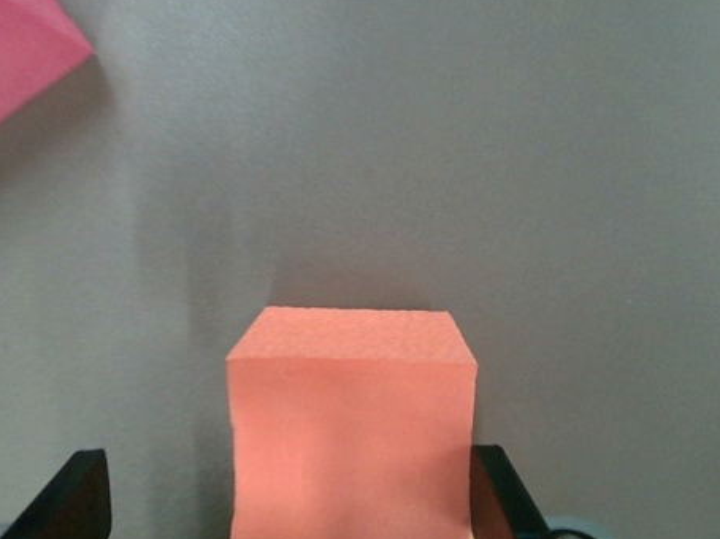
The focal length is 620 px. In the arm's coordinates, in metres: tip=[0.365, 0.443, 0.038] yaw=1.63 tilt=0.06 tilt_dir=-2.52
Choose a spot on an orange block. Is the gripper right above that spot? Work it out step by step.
Orange block: pixel (352, 401)
Spot straight below the gripper: (290, 457)
Offset right in the picture ≈ 0.016 m
Offset up in the picture ≈ 0.023 m
Picture right, in the arm's axes = (cos(yaw), sin(yaw)) = (cos(1.63), sin(1.63)) = (-0.059, 0.998)
Picture up, in the arm's axes = (-sin(yaw), cos(yaw)) = (-0.998, -0.059)
Move = offset right · picture right + offset up · picture up = 0.016 · (-0.059, 0.998) + 0.023 · (-0.998, -0.059) = (-0.024, 0.015) m
New position = tip + move = (0.365, 0.443) + (-0.024, 0.015) = (0.341, 0.458) m
Length of the move = √((-0.024)² + 0.015²) = 0.028 m
Lined up (within 0.02 m)? 0.028 ≥ 0.02, so no
